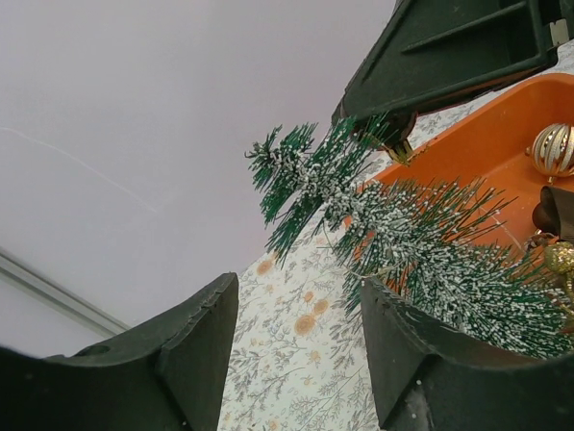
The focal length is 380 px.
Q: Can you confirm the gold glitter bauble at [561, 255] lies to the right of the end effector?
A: Yes.
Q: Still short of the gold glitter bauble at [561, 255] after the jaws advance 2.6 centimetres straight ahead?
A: No.
